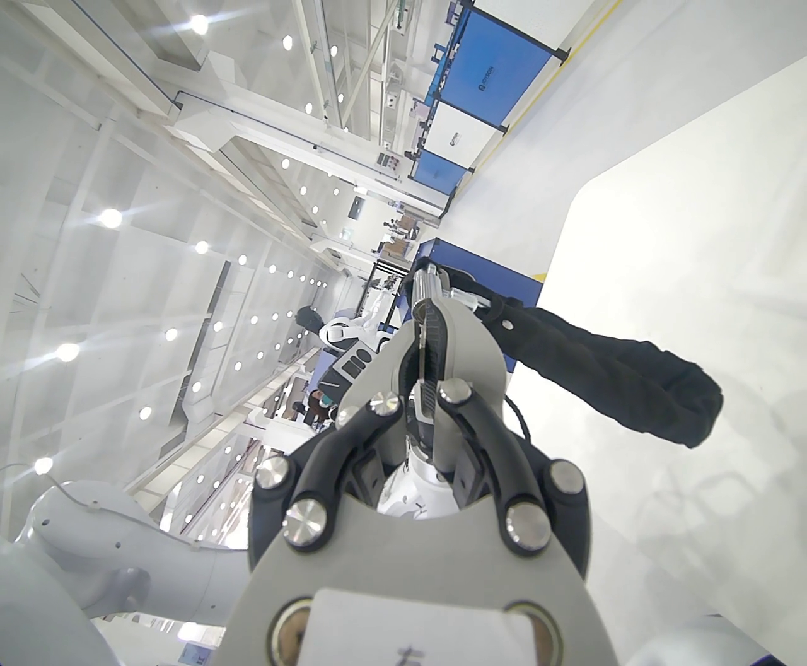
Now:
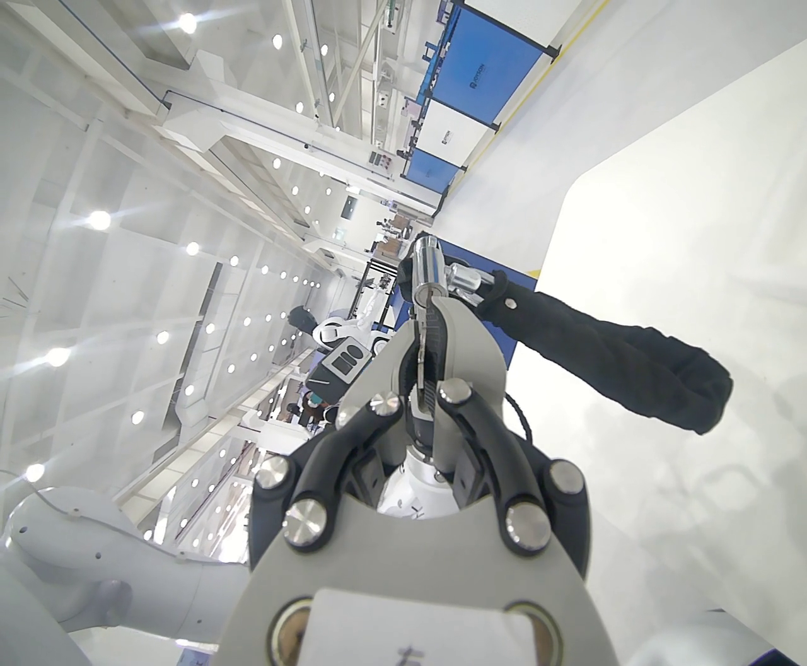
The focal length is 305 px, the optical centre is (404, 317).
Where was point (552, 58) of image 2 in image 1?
[561, 61]
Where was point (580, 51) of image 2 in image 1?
[590, 54]
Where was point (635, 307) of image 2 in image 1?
[636, 318]
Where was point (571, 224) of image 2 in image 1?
[577, 231]
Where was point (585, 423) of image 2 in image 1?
[587, 428]
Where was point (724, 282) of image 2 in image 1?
[725, 293]
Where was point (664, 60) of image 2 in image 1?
[674, 64]
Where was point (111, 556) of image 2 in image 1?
[130, 545]
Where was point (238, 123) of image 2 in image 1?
[248, 123]
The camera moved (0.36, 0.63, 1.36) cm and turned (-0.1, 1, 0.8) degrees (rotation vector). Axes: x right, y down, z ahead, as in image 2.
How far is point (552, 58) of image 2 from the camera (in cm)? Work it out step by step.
In image 1: (561, 61)
Lens distortion: too large to triangulate
Depth ≈ 280.1 cm
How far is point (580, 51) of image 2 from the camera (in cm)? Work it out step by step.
In image 1: (590, 54)
Lens distortion: too large to triangulate
Depth ≈ 235.2 cm
